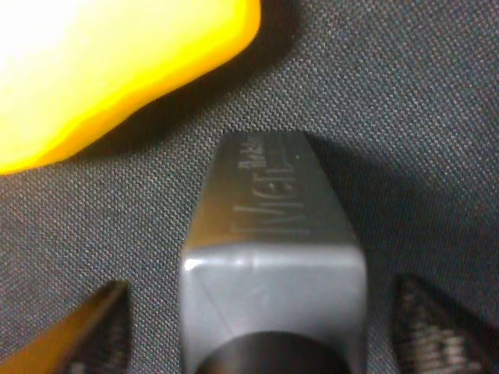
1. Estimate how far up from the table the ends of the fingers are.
2.9 inches
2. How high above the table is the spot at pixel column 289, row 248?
3.9 inches
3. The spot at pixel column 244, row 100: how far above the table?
0.0 inches
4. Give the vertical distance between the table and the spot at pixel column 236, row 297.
4.0 inches
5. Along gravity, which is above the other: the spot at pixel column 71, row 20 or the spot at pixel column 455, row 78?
the spot at pixel column 71, row 20
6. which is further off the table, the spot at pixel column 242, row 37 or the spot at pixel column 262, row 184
the spot at pixel column 262, row 184
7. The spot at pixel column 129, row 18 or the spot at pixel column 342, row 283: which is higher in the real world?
the spot at pixel column 342, row 283
